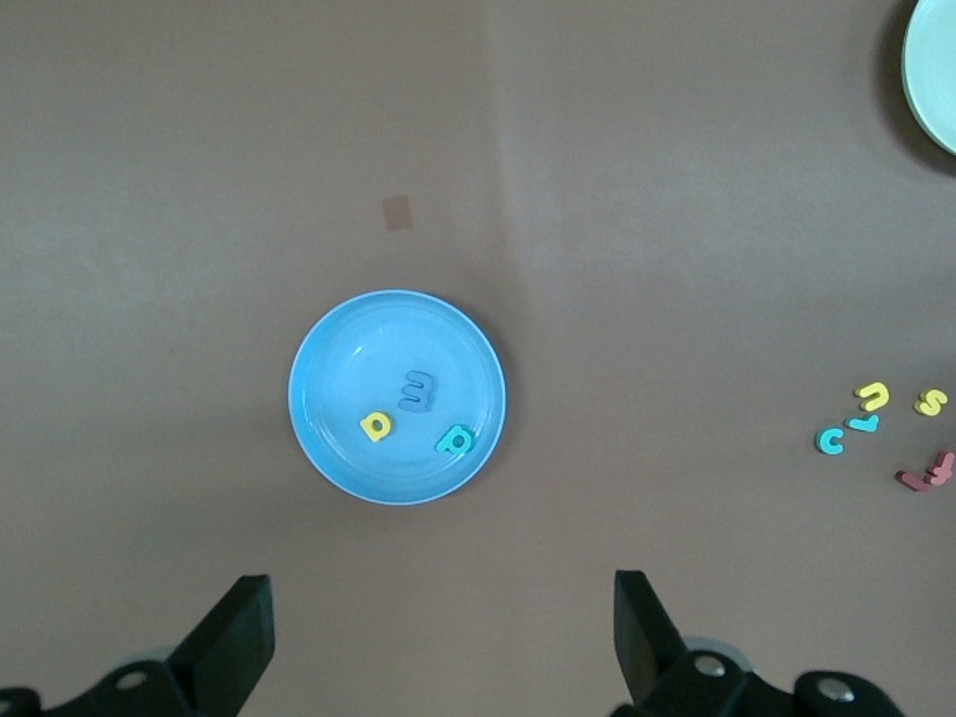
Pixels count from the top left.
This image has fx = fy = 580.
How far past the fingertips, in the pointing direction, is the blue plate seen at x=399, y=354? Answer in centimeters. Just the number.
37.9
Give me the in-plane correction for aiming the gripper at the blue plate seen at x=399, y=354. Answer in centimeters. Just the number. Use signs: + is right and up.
-6.8, 3.9
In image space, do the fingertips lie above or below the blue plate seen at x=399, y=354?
below
